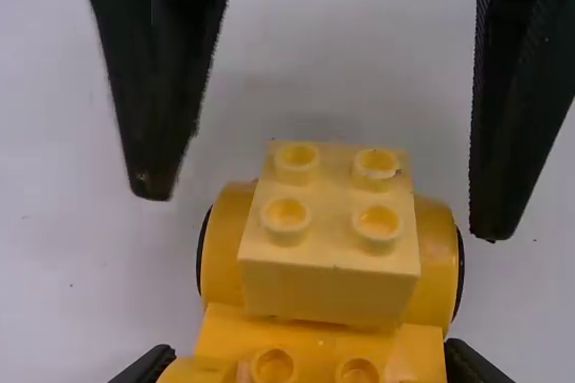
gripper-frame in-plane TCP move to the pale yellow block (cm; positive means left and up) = +0, +4
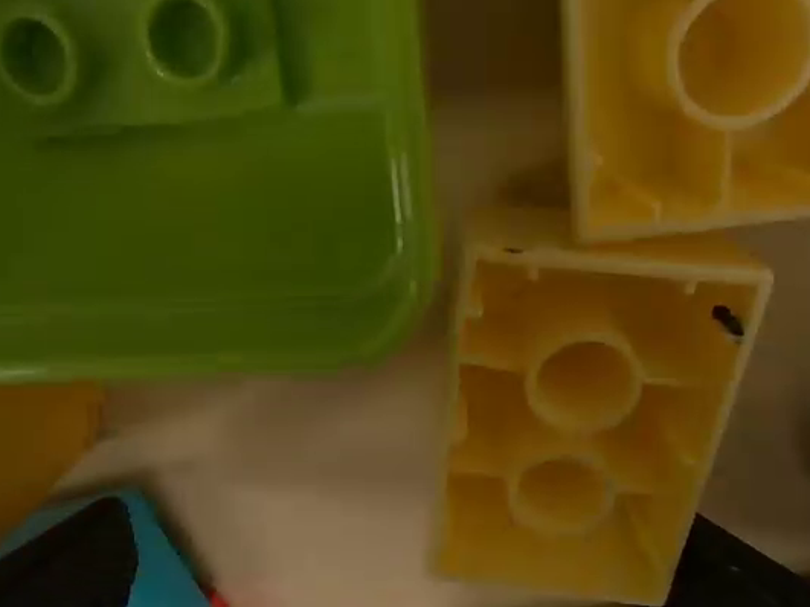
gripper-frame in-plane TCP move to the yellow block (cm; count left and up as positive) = -2, +3
